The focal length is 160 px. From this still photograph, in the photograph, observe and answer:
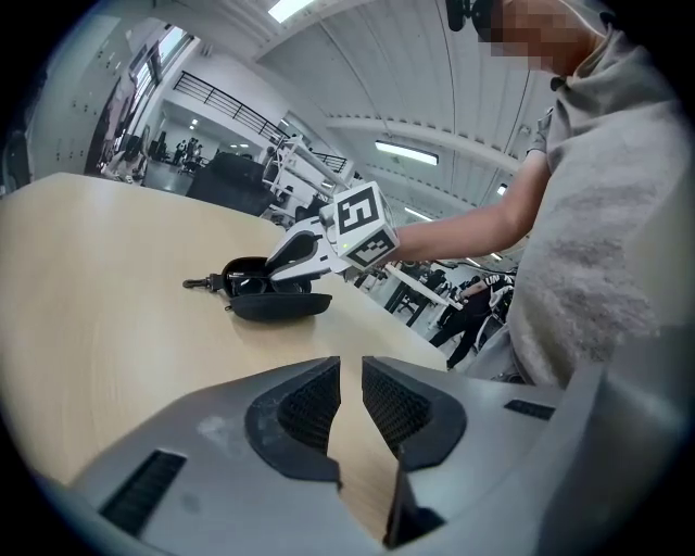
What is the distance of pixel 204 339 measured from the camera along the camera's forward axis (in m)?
0.143

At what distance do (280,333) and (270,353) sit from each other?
1.59 inches

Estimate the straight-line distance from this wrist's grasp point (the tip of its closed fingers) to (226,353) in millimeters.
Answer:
155

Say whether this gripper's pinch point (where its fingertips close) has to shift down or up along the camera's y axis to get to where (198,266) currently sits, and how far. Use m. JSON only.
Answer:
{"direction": "up", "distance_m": 0.072}

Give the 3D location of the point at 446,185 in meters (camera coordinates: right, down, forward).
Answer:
(2.066, -1.986, 2.978)

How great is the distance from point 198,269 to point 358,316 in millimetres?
356

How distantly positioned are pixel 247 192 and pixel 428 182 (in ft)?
12.868

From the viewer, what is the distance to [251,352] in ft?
0.556

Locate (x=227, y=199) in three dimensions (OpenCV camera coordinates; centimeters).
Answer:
(-69.6, -43.9, 74.6)

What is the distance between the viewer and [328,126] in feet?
8.804

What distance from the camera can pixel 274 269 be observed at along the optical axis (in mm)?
260

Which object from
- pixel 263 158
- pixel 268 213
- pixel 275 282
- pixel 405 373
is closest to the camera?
pixel 405 373

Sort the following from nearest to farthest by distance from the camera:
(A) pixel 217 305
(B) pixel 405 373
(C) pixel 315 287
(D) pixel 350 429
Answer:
(B) pixel 405 373 → (D) pixel 350 429 → (A) pixel 217 305 → (C) pixel 315 287

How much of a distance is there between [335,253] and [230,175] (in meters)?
1.010

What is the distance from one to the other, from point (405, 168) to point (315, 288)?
160.61 inches

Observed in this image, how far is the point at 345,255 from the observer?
196 mm

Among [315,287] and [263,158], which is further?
[263,158]

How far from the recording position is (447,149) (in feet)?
6.471

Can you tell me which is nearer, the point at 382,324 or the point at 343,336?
the point at 343,336

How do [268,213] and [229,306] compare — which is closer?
[229,306]

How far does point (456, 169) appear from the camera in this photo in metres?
2.323

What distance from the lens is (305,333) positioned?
0.253m

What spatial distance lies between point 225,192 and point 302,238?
895 millimetres

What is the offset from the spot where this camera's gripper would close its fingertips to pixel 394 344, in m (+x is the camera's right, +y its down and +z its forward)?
(0.095, 0.107, 0.255)

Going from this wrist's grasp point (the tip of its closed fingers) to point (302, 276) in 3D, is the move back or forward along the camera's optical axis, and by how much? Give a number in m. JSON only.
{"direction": "forward", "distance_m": 0.132}

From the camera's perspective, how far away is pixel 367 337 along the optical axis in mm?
339

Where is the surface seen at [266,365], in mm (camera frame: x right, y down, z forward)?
(-99, 104, 167)
